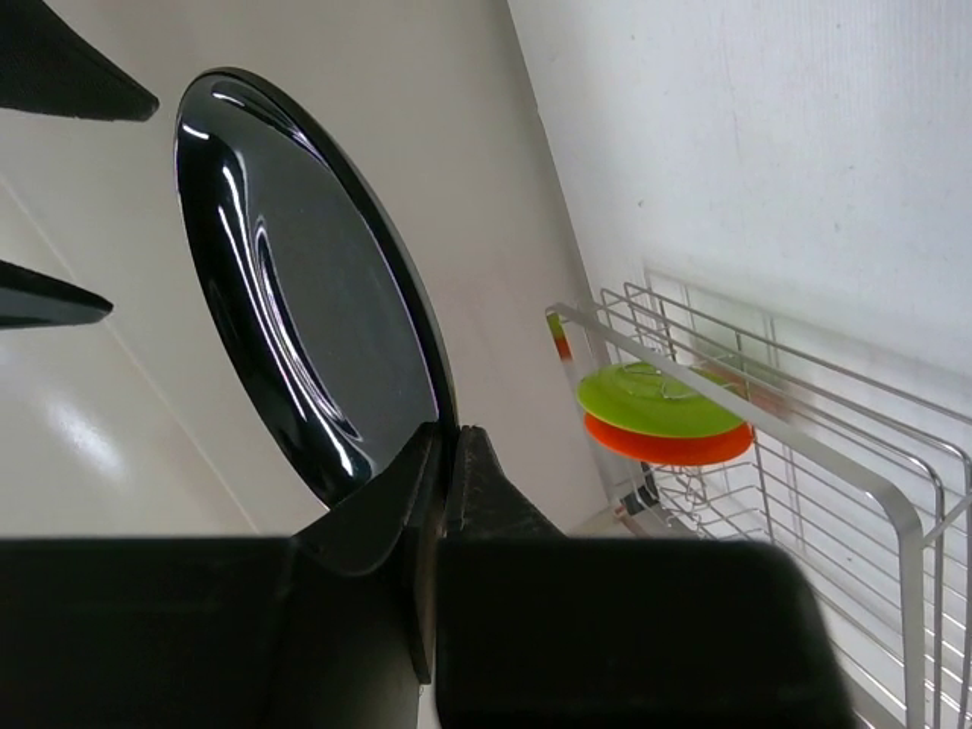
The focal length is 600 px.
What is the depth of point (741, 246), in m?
0.465
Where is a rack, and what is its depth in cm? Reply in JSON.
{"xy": [852, 479], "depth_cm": 29.3}
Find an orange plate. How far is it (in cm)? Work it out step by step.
Position in the image: (717, 448)
Edges: (594, 438), (749, 447)
Apparent size = √((749 − 594)² + (447 − 438)²) = 155 px
Actual size ≈ 13.0 cm
Distance from the camera = focal length × actual size ÷ apparent size = 600 × 13.0 ÷ 155 = 50.3 cm
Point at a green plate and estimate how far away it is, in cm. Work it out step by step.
Position in the image: (635, 398)
Edges: (590, 375), (710, 435)
Apparent size = √((710 − 590)² + (435 − 375)²) = 134 px
Actual size ≈ 12.2 cm
Distance from the camera = focal length × actual size ÷ apparent size = 600 × 12.2 ÷ 134 = 54.6 cm
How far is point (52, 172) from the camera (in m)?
0.561
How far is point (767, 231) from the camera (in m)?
0.431
